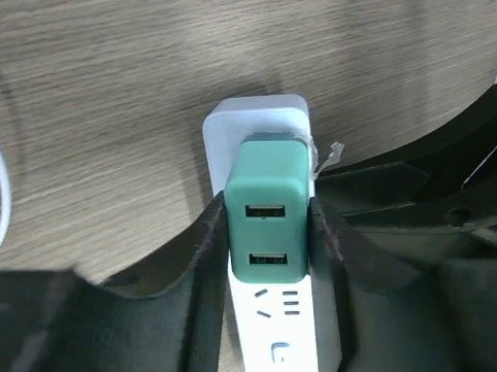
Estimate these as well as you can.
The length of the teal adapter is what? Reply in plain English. About 5.3 cm.
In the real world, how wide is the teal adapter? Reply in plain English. Around 2.5 cm, I'd say.
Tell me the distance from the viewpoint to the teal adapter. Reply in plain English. It's 12.5 cm away.
